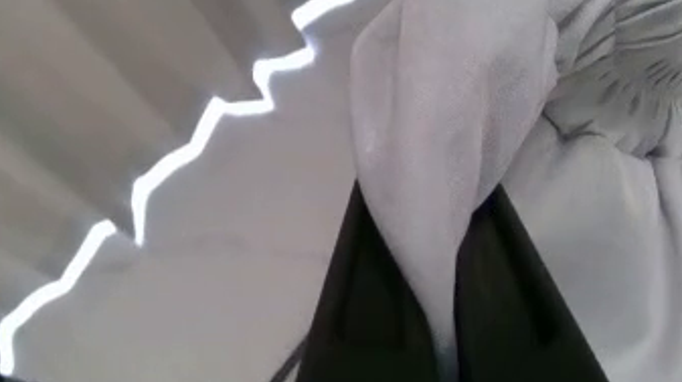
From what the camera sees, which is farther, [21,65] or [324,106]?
[324,106]

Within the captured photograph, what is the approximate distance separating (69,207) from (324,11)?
0.761m

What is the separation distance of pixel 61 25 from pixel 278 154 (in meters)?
0.506

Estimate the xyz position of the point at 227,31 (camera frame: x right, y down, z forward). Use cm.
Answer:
(-24.9, -35.6, 146.3)

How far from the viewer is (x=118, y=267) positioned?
144.5 centimetres

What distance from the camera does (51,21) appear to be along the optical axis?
1.192 metres

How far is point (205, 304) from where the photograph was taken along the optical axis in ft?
4.345

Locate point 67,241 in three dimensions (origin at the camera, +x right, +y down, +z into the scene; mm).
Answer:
(-587, 109, 1446)

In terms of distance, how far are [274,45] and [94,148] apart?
0.477m

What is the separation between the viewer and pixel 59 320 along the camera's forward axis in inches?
55.87

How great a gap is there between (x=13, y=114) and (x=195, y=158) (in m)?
0.417

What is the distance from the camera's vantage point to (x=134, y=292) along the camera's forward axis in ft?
4.574

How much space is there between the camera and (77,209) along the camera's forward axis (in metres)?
1.409

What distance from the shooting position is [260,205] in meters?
1.412

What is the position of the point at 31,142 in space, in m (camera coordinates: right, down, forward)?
(-0.592, -0.094, 1.278)

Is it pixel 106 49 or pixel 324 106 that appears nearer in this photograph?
pixel 106 49

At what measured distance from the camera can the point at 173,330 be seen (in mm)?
1318

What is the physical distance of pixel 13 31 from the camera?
115.7 cm

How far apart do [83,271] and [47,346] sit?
169 millimetres

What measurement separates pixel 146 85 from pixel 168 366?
1.899 ft
